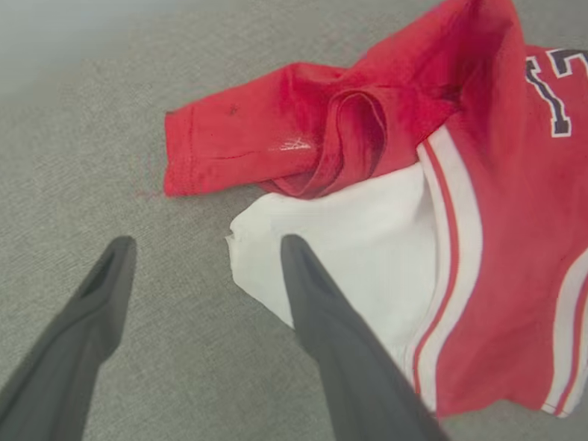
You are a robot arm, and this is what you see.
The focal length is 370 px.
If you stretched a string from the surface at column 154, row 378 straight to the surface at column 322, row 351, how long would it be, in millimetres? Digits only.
144

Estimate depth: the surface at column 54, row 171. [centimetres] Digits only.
21.9

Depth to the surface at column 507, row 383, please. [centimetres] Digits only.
20.5

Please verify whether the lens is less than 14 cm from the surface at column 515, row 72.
no

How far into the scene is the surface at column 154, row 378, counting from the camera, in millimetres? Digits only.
183

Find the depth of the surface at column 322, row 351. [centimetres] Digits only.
7.7

